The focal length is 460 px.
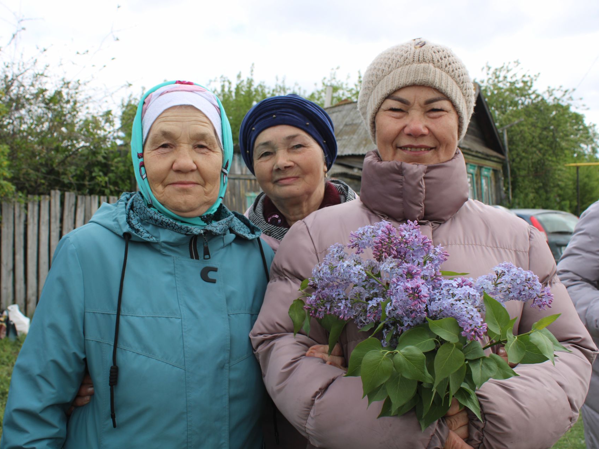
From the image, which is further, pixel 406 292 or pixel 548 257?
pixel 548 257

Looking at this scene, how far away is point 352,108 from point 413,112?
15288 millimetres

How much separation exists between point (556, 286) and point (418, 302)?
84cm

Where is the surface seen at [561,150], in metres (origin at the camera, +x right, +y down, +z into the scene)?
(13.68, -3.88, 24.59)

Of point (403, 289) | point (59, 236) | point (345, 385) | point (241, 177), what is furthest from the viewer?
point (241, 177)

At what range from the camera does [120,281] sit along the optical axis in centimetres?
168

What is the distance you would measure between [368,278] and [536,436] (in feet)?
2.19

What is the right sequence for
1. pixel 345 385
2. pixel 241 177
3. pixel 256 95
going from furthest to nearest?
pixel 256 95
pixel 241 177
pixel 345 385

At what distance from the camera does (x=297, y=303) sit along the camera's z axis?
4.65 ft

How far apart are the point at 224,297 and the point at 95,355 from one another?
500 millimetres

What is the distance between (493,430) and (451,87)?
1.25 meters

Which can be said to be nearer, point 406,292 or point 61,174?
point 406,292

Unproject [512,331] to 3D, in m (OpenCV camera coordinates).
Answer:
(0.65, 0.33, 1.44)

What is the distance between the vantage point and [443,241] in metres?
1.71

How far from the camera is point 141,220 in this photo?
1.84 meters

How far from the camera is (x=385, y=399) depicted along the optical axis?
124cm

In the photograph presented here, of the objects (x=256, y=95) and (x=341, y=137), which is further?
(x=256, y=95)

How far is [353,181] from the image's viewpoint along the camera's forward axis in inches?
560

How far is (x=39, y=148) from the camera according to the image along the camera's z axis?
6.39 m

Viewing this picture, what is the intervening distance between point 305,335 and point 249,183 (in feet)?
29.0

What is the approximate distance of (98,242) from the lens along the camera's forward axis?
1714mm

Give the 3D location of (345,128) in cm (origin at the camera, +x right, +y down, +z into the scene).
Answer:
(158, -336, 1620)

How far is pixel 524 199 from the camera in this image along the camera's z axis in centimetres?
2372
